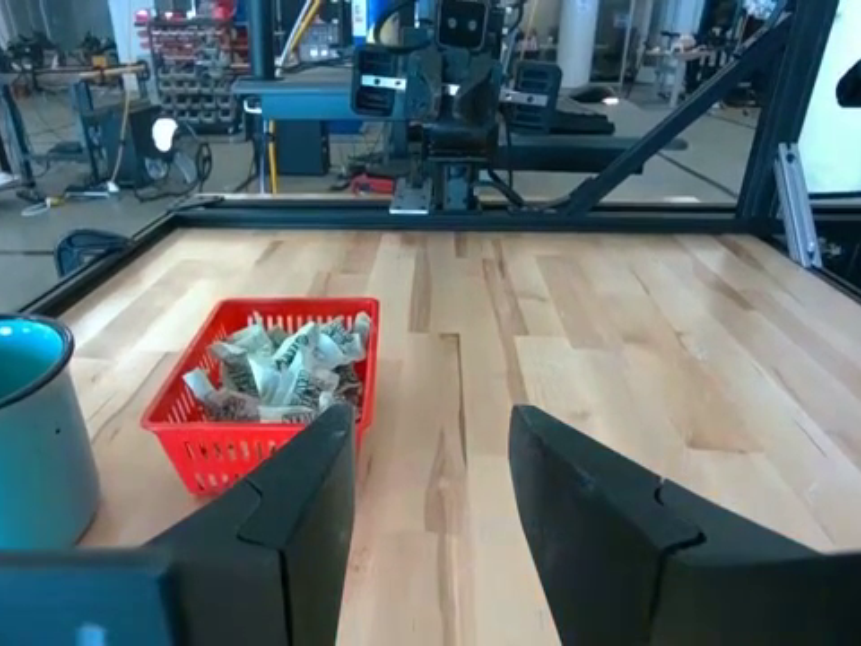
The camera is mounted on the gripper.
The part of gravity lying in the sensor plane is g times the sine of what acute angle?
59°
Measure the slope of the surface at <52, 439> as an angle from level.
89°
